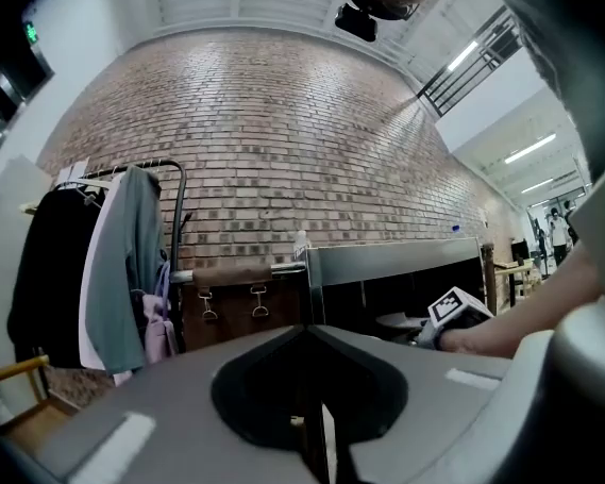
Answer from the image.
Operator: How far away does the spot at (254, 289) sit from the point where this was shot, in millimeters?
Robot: 292 mm.
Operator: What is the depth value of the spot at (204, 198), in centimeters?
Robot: 74.2 cm.
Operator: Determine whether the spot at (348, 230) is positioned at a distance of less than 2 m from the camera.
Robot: Yes.
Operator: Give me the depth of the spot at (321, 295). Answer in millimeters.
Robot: 304 mm.
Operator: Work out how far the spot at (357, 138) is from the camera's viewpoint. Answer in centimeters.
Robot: 114.0 cm.
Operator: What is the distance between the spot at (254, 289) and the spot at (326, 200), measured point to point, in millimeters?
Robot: 745 mm.
